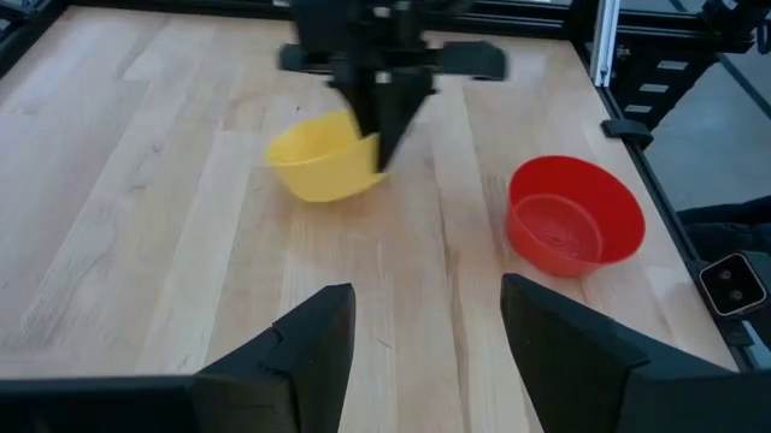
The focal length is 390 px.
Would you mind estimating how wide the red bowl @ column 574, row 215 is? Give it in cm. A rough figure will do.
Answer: roughly 12 cm
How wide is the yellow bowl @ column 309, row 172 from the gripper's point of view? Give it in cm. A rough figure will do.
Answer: roughly 9 cm
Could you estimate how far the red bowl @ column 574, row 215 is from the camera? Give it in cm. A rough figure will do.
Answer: roughly 39 cm
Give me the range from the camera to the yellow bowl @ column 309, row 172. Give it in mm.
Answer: roughly 309 mm
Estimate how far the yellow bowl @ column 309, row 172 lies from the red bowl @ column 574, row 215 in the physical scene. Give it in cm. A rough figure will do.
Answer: roughly 26 cm
